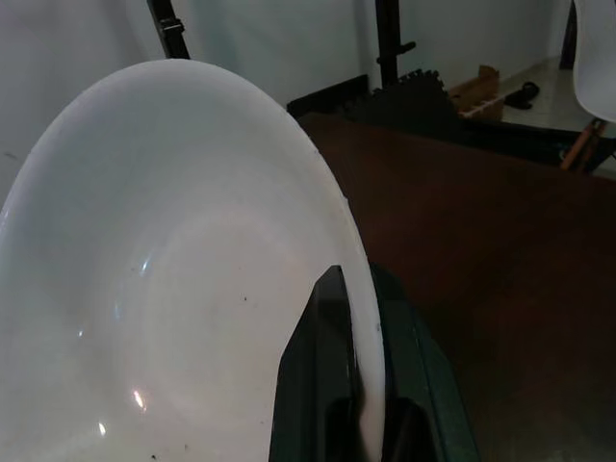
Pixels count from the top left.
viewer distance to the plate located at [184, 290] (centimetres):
14.2
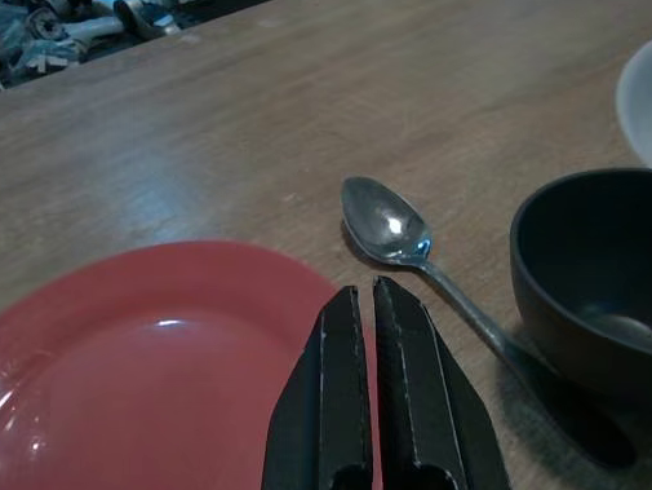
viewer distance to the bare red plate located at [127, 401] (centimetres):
22.0
